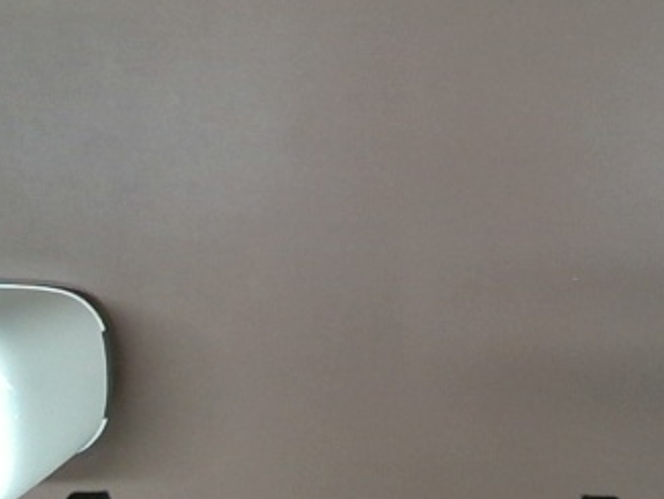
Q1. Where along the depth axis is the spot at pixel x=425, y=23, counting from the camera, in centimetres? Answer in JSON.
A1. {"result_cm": 61.5}

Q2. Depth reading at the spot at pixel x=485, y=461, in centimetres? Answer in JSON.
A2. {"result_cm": 63.5}

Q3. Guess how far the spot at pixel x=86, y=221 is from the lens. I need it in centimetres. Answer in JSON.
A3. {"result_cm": 64.7}

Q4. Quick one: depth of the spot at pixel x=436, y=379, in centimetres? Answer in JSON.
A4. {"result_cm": 63.3}

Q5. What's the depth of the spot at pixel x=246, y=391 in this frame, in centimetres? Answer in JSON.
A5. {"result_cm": 64.6}

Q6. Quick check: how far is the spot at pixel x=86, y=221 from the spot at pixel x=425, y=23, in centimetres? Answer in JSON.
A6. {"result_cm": 31.1}

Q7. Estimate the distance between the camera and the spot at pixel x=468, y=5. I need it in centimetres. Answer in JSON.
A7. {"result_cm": 61.1}

